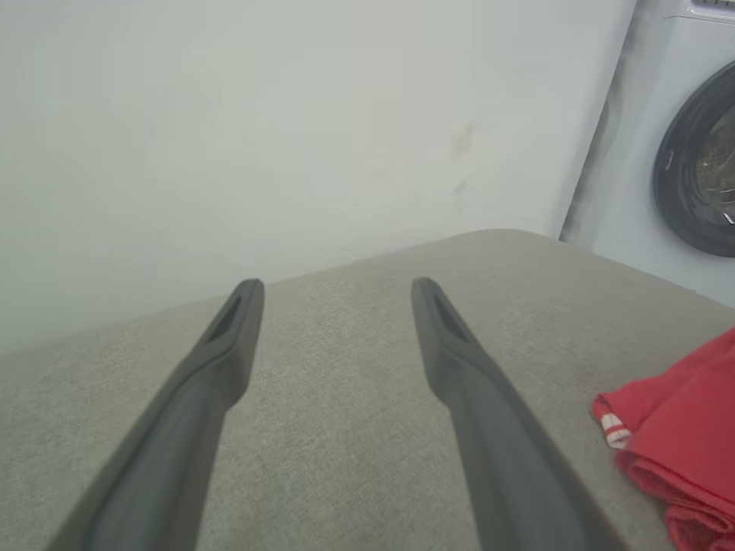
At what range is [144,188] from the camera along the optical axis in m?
0.418

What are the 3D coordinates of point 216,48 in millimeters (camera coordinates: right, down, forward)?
(-171, -258, 405)

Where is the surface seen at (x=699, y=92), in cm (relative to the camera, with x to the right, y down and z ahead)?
(70.4, -38.7, 77.9)

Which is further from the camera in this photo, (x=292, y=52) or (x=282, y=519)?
(x=292, y=52)

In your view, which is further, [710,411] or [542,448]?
[710,411]

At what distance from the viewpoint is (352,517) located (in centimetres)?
18.3

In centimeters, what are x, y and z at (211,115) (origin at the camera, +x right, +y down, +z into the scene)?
(-18.6, -19.1, 43.1)

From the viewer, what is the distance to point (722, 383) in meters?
0.222

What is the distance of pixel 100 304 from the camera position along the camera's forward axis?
1.437ft

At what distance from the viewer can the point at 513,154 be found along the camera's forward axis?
811mm

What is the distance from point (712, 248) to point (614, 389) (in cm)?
93.5

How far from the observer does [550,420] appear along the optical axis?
0.814 ft

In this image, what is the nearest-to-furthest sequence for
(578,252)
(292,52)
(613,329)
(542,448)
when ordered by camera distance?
(542,448) < (613,329) < (292,52) < (578,252)

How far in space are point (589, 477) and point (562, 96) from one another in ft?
2.798

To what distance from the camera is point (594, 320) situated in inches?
14.39

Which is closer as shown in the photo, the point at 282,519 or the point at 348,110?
the point at 282,519

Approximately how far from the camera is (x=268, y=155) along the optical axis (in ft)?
1.624

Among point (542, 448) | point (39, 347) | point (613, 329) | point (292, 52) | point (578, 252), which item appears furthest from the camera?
point (578, 252)

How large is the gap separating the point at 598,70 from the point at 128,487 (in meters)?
1.109

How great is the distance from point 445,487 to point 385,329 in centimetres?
14.1

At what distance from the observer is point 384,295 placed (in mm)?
378

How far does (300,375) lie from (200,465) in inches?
8.19

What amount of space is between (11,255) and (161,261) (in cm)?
14.9
